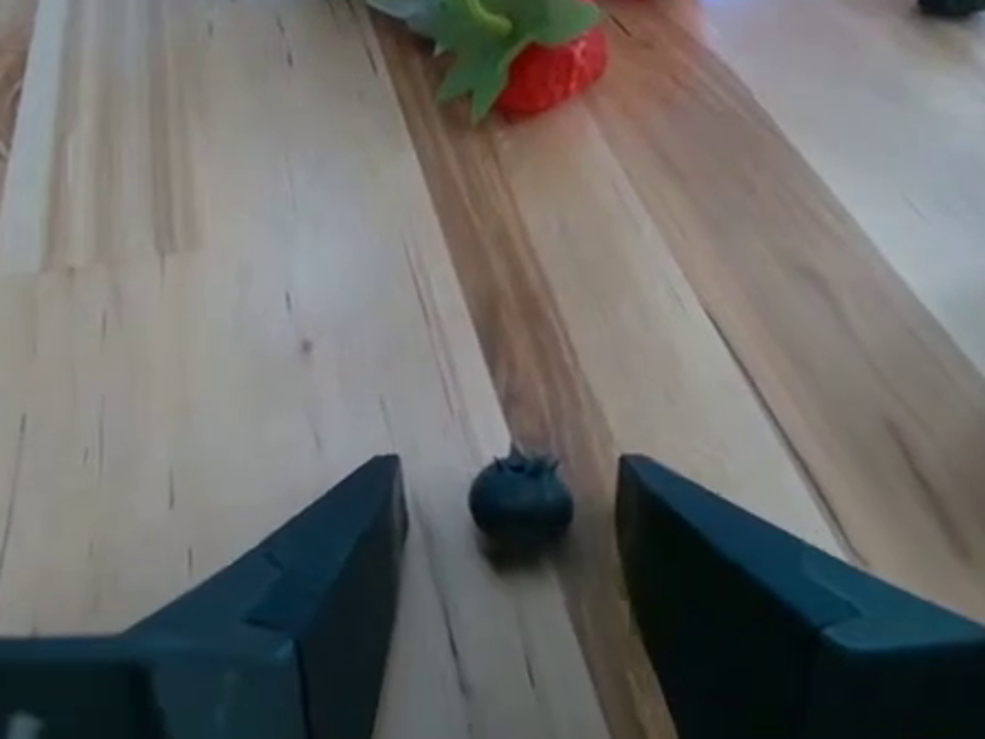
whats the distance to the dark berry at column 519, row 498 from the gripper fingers Approximately 0.7 centimetres
